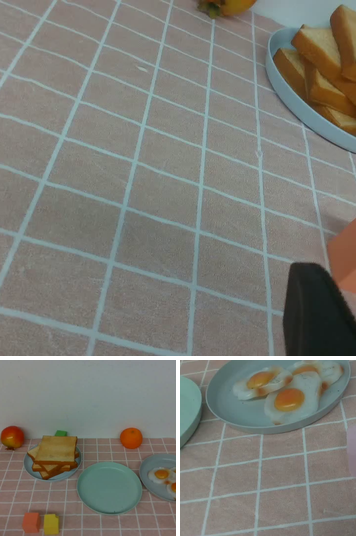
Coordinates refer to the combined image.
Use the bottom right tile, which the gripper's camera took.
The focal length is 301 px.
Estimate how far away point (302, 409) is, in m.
0.403
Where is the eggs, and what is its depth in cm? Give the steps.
Position in the image: (285, 400)
Edge pixels: (270, 419), (321, 380)
Size in the image = √((321 - 270)² + (419 - 380)²) = 64 px
Physical size ≈ 9.2 cm
Distance from the camera = focal length · physical size / size in the image = 301 · 9.2 / 64 = 43.3 cm
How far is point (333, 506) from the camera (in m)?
0.307
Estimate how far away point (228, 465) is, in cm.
36.4
